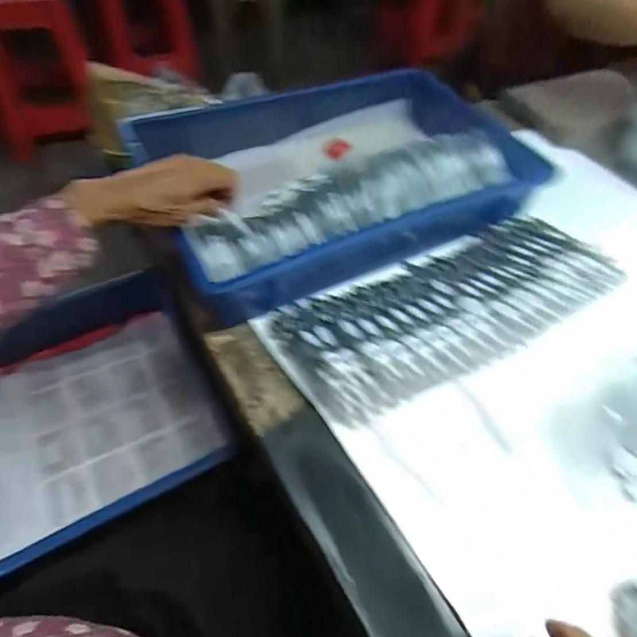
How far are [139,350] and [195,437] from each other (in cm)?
15.3

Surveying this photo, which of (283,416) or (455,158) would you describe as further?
(455,158)

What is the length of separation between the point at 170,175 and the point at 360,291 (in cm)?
20.6

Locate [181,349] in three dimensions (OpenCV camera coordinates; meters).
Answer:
(-0.184, 0.041, 0.598)

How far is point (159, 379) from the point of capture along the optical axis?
1.920 feet

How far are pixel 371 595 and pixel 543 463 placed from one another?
17.5 centimetres

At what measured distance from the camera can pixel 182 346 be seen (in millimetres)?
599

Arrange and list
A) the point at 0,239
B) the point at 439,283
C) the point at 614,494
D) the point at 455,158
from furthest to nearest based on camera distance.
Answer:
the point at 455,158
the point at 439,283
the point at 614,494
the point at 0,239

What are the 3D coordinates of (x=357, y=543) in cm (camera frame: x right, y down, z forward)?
(2.8, 16.4, 32.6)

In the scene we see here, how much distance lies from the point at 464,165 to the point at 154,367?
1.535 ft

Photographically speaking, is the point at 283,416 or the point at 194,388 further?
the point at 194,388

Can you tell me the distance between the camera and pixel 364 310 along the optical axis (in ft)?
1.36

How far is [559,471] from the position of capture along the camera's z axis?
0.37 meters

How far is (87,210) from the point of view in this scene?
32.9 centimetres

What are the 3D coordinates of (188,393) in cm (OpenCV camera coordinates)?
(-16.6, 9.5, 57.0)

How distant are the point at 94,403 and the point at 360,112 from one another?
551 millimetres

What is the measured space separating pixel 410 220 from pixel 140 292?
0.39 meters

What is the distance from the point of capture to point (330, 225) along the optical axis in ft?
1.61

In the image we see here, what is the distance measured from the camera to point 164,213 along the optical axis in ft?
1.21

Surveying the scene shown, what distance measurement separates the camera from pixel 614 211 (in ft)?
2.00

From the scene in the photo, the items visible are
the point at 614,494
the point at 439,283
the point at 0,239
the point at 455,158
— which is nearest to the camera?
the point at 0,239

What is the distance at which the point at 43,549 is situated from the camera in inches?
15.86
